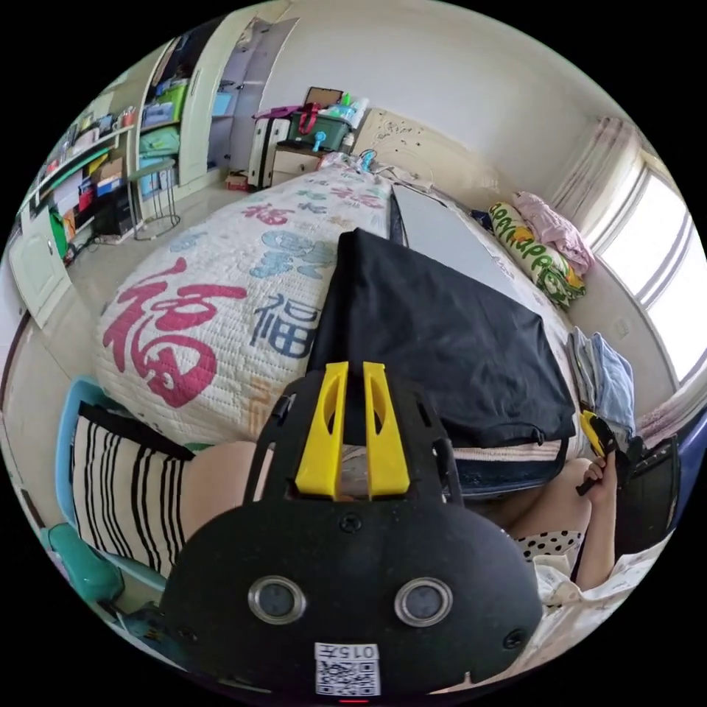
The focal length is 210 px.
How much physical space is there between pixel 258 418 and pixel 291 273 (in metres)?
0.20

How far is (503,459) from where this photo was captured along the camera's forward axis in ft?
0.73

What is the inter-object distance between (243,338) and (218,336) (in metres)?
0.03

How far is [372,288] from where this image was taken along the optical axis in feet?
0.88

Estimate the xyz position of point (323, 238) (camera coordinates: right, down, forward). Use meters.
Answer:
(-0.061, -0.235, 0.359)

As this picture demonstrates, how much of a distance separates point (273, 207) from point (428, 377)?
49.3 cm

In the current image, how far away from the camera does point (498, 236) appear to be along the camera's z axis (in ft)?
4.07

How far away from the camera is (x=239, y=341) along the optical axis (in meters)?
0.20

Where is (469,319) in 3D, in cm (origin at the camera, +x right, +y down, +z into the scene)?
(19.8, -7.0, 32.2)

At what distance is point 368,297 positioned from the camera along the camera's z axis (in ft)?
0.85

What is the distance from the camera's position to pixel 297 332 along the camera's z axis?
0.22 metres

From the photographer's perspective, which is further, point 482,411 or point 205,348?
point 482,411

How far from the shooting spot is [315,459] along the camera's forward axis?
2.69 inches

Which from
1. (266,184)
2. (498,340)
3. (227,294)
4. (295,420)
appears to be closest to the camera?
(295,420)

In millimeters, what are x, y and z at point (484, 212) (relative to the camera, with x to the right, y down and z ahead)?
(1157, -1323, 1352)

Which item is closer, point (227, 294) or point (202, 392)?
point (202, 392)

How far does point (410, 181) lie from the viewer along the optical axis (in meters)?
1.22

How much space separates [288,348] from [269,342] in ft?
0.07

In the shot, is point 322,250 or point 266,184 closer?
point 322,250

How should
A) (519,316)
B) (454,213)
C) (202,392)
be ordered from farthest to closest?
1. (454,213)
2. (519,316)
3. (202,392)

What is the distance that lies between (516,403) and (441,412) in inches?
6.67

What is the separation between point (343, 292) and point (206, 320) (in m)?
0.17

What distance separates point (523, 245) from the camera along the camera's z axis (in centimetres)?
97.4
